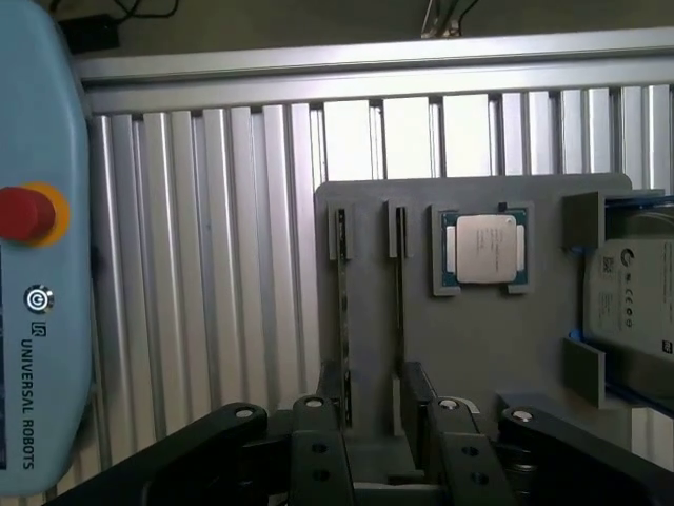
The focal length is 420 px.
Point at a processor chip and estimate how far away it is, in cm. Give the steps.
Location: (486, 236)
Edge pixels: (487, 215), (487, 283)
Size in pixels = 283 - 215 = 68 px
Physical size ≈ 4.2 cm
Distance from the camera = focal length · physical size / size in pixels = 420 · 4.2 / 68 = 25.9 cm
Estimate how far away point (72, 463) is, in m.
0.287
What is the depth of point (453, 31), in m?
0.727
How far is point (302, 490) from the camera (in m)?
0.071
